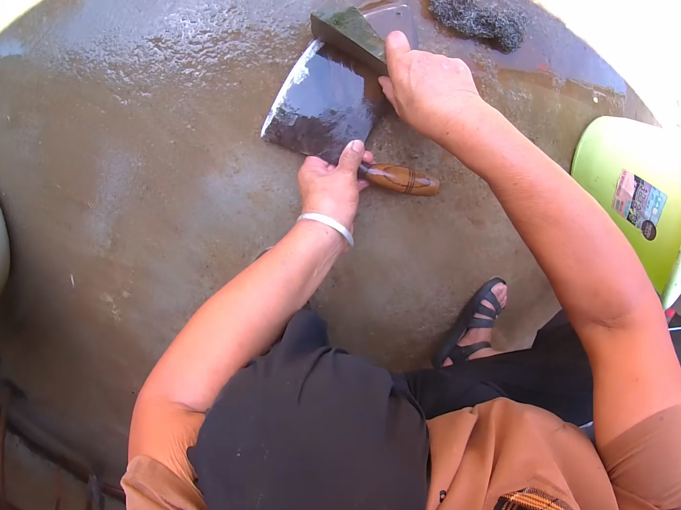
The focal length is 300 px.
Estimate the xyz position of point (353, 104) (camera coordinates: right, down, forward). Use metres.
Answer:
(0.013, -0.175, 0.311)

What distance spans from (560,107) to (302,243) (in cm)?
49.4

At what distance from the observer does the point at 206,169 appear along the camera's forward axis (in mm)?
327

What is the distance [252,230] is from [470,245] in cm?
36.1

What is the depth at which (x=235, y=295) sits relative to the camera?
9.11 inches

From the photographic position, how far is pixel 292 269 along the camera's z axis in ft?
0.841

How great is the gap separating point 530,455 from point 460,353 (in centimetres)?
44.0

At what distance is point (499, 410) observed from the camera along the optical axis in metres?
0.185

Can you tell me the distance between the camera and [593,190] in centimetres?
38.4

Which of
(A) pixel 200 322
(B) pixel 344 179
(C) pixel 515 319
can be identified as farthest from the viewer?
(C) pixel 515 319

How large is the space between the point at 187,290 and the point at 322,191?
10.89 inches

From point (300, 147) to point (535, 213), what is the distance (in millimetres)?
254

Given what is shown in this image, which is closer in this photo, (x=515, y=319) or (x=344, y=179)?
(x=344, y=179)

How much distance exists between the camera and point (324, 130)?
319 millimetres

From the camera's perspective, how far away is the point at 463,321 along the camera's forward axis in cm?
56.8

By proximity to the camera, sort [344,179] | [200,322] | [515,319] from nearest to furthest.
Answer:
[200,322]
[344,179]
[515,319]

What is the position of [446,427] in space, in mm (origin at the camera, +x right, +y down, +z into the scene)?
(75, 124, 176)

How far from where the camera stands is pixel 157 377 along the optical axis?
7.34 inches

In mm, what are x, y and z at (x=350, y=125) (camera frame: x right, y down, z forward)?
(10, -151, 321)

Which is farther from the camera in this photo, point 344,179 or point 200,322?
point 344,179

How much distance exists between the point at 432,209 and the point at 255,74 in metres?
0.310

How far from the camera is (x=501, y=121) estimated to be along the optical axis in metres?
0.193
